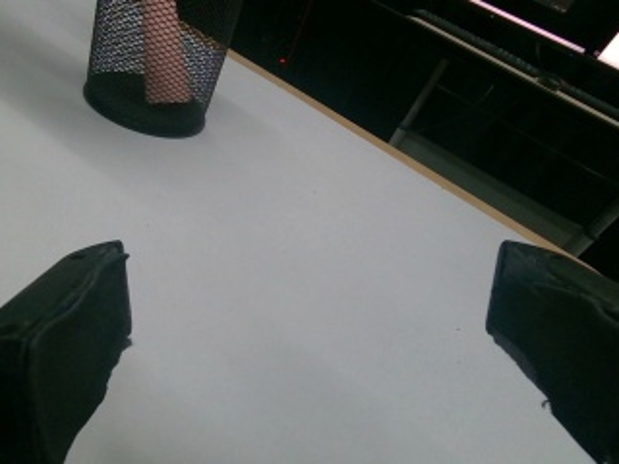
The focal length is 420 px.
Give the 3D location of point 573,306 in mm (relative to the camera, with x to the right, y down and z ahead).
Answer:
(44, 12, 74)

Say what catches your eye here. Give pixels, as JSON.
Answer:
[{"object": "black mesh cup", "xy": [155, 66]}]

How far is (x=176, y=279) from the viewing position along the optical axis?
0.582ft

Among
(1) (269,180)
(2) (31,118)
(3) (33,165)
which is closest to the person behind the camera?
(3) (33,165)

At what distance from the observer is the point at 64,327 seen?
0.197 feet

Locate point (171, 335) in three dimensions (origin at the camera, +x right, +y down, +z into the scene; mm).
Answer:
(-52, 39, 155)

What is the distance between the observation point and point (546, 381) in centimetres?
8.0

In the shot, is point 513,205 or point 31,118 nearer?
point 31,118

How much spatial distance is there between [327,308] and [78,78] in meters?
0.233

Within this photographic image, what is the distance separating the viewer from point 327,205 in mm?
288

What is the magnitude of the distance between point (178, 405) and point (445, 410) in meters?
0.116

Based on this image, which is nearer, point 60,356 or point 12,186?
point 60,356

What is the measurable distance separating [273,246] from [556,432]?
0.163m

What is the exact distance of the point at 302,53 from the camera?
1842 mm

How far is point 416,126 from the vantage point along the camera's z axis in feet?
5.520

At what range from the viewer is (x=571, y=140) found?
5.106 feet

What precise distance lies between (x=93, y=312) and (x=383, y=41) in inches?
69.05

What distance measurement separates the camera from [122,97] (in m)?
0.248
